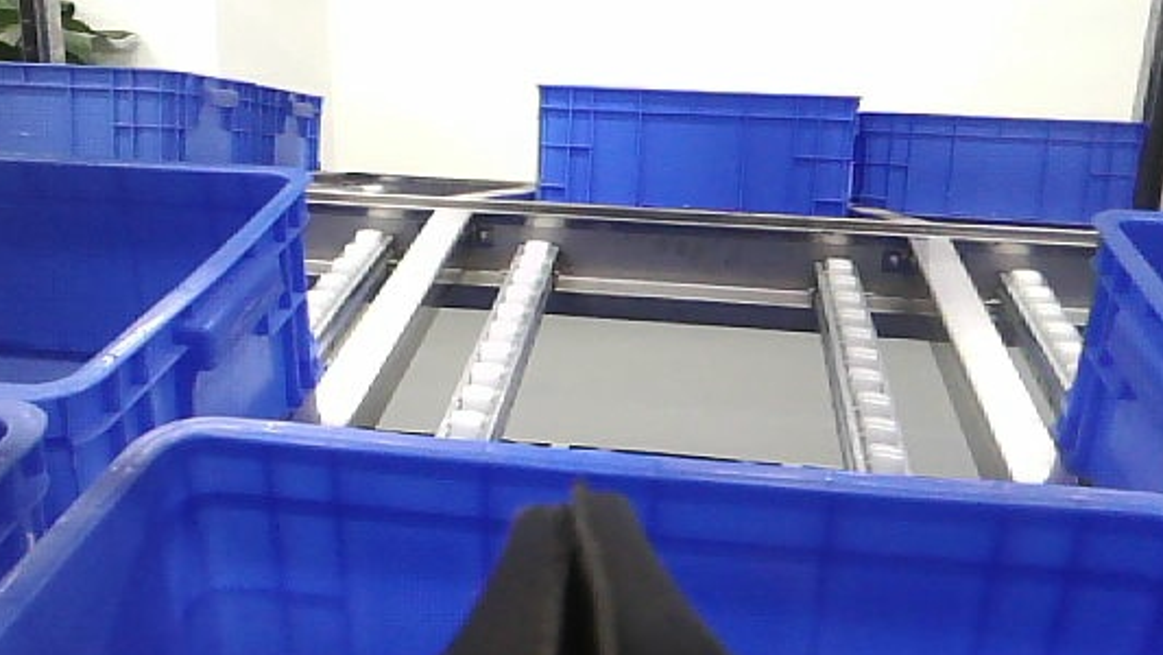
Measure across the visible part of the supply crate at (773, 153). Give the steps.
True size ≈ 38.9 cm
Edges: (542, 144), (851, 156)
Size in pixels = √((851 - 542)² + (156 - 144)²) = 309 px
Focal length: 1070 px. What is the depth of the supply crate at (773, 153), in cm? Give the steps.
Distance from the camera = focal length · true size / size in pixels = 1070 · 38.9 / 309 = 134.7 cm
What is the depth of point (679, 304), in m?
1.045
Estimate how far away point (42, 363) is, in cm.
80.2
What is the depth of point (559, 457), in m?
0.426
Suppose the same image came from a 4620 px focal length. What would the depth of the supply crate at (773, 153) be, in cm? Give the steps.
Distance from the camera = focal length · true size / size in pixels = 4620 · 38.9 / 309 = 581.6 cm
